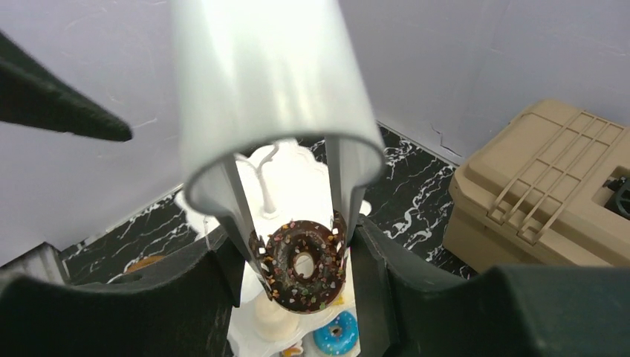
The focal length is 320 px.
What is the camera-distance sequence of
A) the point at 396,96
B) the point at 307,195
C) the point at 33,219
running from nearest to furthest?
the point at 307,195 → the point at 33,219 → the point at 396,96

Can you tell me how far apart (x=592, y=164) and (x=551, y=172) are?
55mm

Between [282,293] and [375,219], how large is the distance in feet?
1.651

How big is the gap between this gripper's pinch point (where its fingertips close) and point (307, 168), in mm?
207

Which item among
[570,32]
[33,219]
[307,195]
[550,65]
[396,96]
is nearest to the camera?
[307,195]

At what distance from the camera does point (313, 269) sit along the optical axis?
0.126 meters

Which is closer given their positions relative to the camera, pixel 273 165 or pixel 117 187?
pixel 273 165

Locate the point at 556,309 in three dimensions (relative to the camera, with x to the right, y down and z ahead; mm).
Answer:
(24, 12, 31)

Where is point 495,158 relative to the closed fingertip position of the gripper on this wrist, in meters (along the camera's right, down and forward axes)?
(0.236, -0.047, 0.257)

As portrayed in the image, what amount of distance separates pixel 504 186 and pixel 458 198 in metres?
0.059

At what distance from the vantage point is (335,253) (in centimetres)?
12.4

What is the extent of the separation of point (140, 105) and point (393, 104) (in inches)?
21.23

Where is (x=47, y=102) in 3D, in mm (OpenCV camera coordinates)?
(-131, -39, 155)

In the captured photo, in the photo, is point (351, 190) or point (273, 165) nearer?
point (351, 190)

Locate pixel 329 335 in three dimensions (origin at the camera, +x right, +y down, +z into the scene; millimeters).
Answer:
(19, 215, 451)

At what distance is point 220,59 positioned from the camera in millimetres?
72

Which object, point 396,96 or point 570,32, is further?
point 396,96

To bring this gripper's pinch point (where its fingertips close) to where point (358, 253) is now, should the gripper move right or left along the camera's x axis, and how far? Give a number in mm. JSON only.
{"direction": "right", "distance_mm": 20}

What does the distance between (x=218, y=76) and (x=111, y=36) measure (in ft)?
1.896

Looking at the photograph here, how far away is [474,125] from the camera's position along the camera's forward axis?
637 millimetres

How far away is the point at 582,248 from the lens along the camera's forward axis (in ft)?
1.138

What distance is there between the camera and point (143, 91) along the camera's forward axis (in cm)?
59.1

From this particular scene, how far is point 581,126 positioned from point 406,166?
12.34 inches

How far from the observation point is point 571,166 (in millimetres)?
385

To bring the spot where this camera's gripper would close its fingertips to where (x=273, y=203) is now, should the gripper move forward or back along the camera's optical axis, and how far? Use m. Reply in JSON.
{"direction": "forward", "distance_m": 0.173}

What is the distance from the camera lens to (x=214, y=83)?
72 mm

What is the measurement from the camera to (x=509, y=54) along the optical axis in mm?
528
